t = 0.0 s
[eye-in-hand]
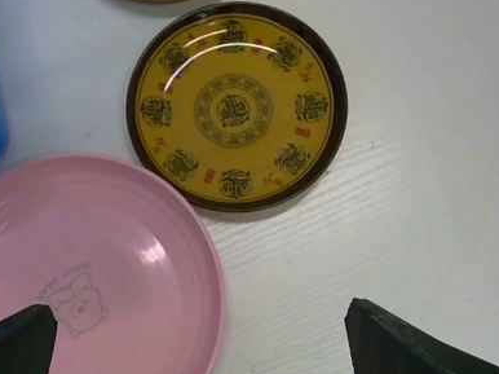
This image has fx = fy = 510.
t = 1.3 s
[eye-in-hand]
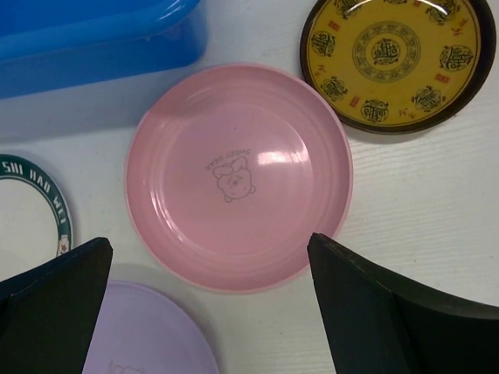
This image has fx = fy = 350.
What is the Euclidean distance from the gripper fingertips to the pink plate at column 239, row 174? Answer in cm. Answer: 17.7cm
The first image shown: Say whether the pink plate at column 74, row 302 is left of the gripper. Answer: Yes
